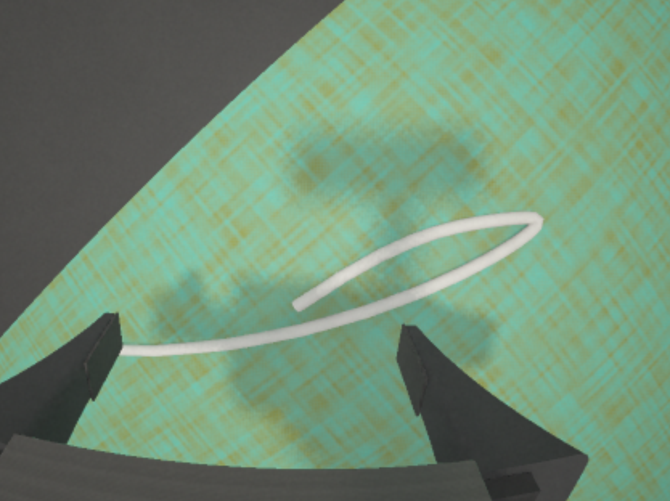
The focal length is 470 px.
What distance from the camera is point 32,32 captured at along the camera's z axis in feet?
0.669

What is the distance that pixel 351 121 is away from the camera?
189 millimetres

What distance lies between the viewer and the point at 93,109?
0.660ft

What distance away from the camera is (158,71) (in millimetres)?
197

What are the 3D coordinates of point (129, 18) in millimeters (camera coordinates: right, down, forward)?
(-100, -113, 197)

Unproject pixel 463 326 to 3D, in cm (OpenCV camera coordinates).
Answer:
(5.2, 3.2, 18.8)

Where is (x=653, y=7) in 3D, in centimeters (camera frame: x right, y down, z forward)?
(15.7, -10.7, 17.0)

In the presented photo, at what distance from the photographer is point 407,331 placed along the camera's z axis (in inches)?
5.18

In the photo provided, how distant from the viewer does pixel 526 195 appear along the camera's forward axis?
0.183 meters

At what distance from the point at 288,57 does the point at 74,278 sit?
0.479 feet

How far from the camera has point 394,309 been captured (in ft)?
0.625

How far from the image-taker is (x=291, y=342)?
0.195m

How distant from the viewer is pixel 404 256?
189mm
